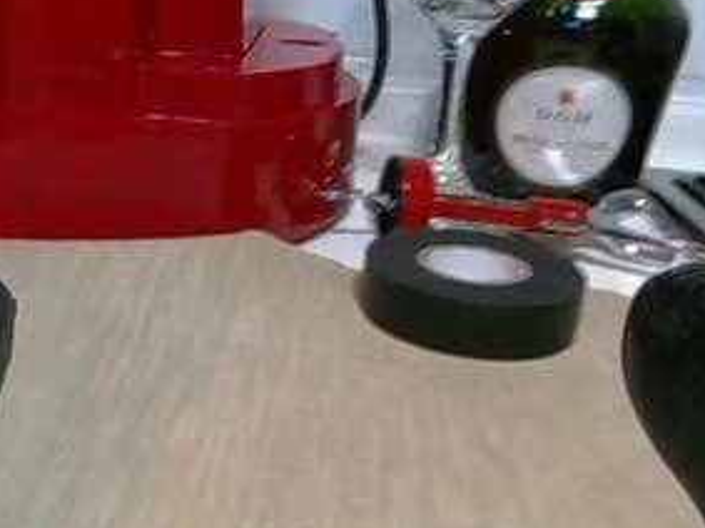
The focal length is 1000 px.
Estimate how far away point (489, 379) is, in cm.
26.8
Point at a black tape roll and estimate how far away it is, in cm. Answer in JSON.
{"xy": [474, 290], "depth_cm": 29.2}
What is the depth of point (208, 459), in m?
0.223
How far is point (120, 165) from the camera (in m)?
0.351
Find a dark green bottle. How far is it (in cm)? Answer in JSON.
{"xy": [584, 13], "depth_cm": 40.8}
